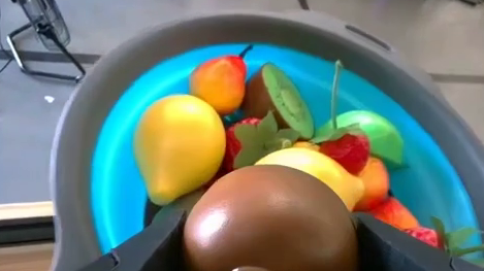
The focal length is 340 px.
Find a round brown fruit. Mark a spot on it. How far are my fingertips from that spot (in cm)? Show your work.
Where the fingertips would meet: at (267, 230), depth ≈ 11.0 cm
Round brown fruit: at (270, 251), depth ≈ 8.1 cm
Forward = object depth − fingertip depth = 8.1 − 11.0 = -2.9 cm
Right of the fingertips ≈ -0.2 cm
Down from the fingertips ≈ 0.0 cm
Straight-line distance = √(forward² + right² + down²) = √((-2.9)² + (-0.2)² + 0.0²) = 2.9 cm
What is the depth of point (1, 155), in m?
1.266
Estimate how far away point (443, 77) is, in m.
2.461
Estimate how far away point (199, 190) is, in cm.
15.1
